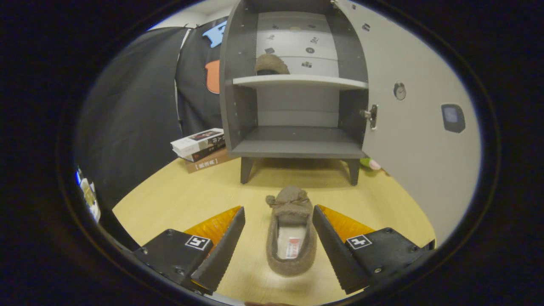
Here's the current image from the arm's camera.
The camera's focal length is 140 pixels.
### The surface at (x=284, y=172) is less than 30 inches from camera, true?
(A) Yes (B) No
A

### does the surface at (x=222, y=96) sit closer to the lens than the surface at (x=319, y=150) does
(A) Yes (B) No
A

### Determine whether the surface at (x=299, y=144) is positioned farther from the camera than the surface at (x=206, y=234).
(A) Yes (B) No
A

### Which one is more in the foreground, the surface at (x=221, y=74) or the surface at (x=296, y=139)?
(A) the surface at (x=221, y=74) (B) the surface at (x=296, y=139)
A

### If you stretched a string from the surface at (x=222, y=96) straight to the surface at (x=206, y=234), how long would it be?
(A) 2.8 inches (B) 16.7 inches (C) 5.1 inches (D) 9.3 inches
D

